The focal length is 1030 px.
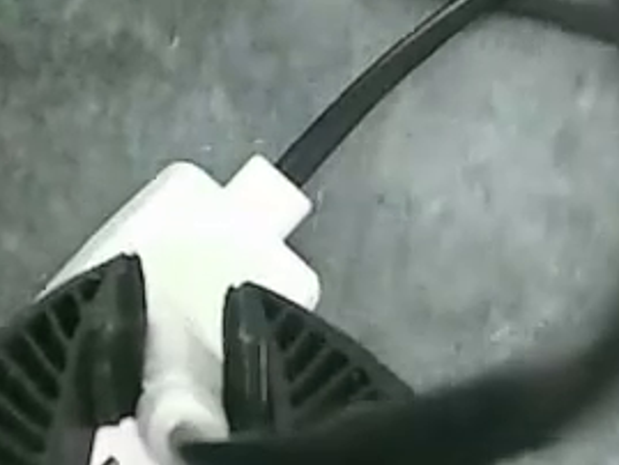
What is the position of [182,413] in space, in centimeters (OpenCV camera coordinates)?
(-1.3, 1.9, 11.1)

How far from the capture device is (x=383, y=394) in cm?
10.5

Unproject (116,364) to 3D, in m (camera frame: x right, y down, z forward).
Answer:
(-0.020, 0.014, 0.110)

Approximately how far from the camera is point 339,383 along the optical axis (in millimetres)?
106

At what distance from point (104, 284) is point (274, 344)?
2.0cm

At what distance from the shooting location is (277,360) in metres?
0.11

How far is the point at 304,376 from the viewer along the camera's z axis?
0.11m

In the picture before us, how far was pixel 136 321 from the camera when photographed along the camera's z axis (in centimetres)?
11.3

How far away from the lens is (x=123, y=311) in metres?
0.11

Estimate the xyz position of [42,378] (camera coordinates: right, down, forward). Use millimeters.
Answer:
(-26, 14, 101)

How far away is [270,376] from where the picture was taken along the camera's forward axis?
4.19 inches

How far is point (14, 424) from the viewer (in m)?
0.10

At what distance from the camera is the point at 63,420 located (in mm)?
97
